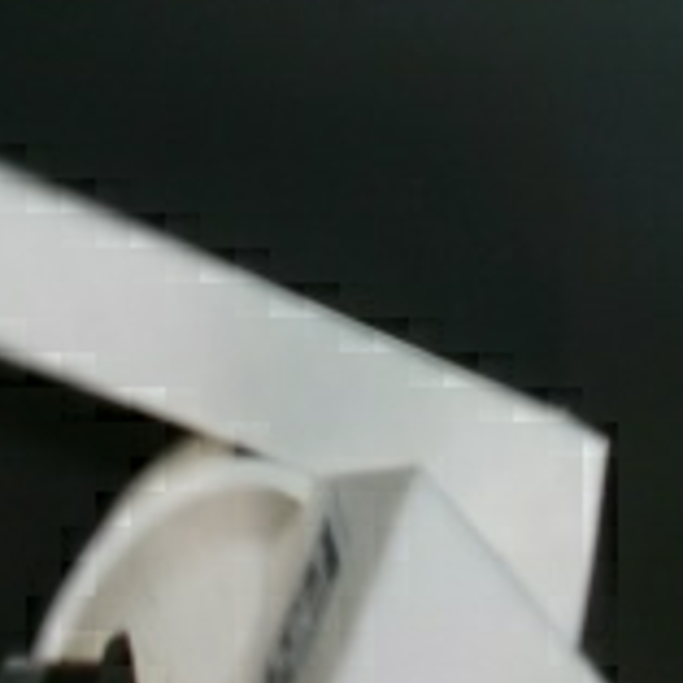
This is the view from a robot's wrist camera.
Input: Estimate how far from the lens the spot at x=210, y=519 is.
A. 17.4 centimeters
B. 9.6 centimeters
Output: A.
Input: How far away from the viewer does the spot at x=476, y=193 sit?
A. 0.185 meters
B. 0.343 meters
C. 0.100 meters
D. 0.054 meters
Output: A.
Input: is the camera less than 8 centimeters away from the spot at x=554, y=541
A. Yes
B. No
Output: B.
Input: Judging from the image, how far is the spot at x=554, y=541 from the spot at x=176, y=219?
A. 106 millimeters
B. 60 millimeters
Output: A.
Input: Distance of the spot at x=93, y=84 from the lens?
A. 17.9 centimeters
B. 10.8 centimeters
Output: A.
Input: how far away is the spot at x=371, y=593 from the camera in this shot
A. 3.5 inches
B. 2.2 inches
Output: A.
